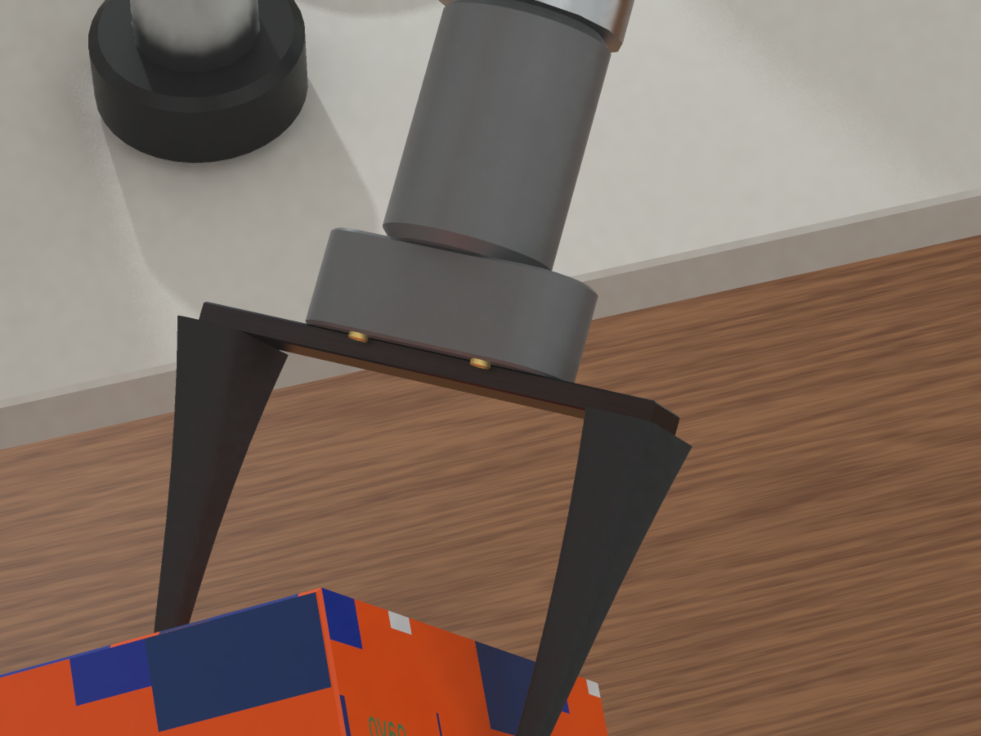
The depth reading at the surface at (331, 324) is 764 millimeters.
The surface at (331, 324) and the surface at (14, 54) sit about 485 millimeters from each other.
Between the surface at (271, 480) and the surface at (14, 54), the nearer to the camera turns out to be the surface at (14, 54).
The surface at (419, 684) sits 706 millimeters from the camera.
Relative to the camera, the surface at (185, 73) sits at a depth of 1156 millimeters.
